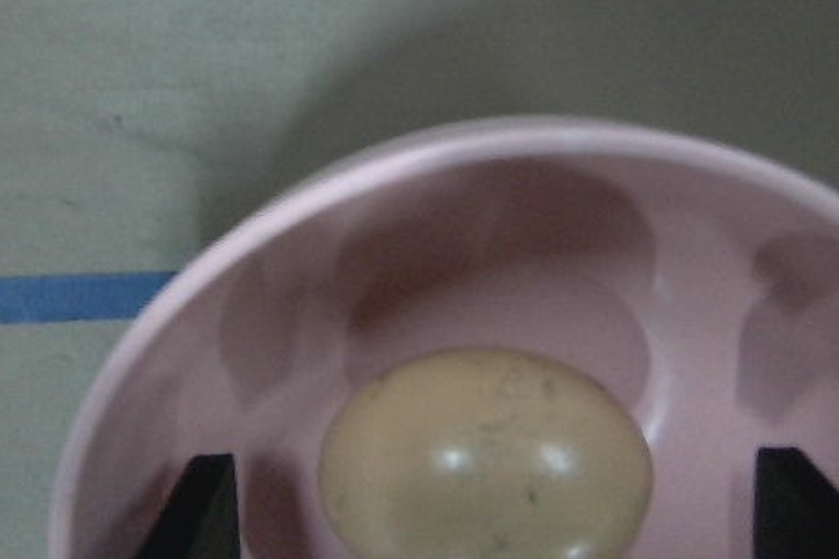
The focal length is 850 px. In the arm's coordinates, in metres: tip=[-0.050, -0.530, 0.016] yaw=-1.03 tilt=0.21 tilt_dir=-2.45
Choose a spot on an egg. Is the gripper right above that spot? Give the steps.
Egg: at (488, 475)
Where the gripper would land: (478, 414)
Error right in the picture ≈ -0.003 m
Error up in the picture ≈ 0.023 m, ignoring height (the point only appears below the landing spot because of the viewpoint)
Picture right, in the arm's axes = (cos(yaw), sin(yaw)) = (cos(-1.03), sin(-1.03)) = (0.515, -0.857)
Picture up, in the arm's axes = (-sin(yaw), cos(yaw)) = (0.857, 0.515)
Move = error right * picture right + error up * picture up = -0.003 * (0.515, -0.857) + 0.023 * (0.857, 0.515) = (0.018, 0.014) m
Target = tip + move = (-0.050, -0.530) + (0.018, 0.014) = (-0.032, -0.516) m
Distance to move = sqrt(0.018^2 + 0.014^2) = 0.023 m
Lined up (within 0.02 m)? 0.023 >= 0.02, so no
